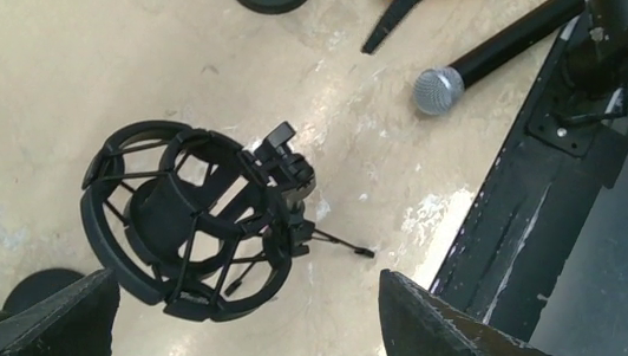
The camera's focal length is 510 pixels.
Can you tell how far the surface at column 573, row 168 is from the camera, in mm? 585 millimeters
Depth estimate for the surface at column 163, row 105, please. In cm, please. 57.7 centimeters
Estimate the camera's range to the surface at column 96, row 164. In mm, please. 191 millimeters
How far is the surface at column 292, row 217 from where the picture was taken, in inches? 9.3 inches
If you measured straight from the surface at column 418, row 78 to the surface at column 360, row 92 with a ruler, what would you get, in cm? 6.7 centimeters
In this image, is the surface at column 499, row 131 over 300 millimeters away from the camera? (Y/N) Y
